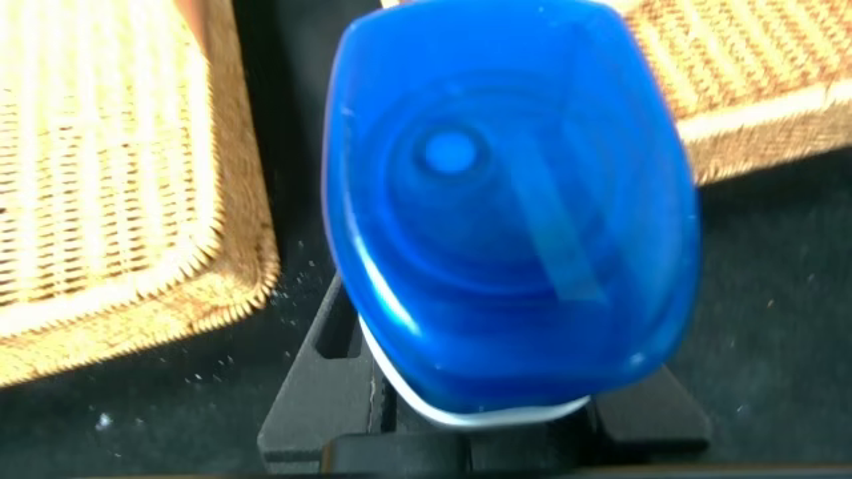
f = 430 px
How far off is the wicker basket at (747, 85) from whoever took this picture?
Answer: 9.2 inches
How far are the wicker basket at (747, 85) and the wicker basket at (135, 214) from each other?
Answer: 13.0 inches
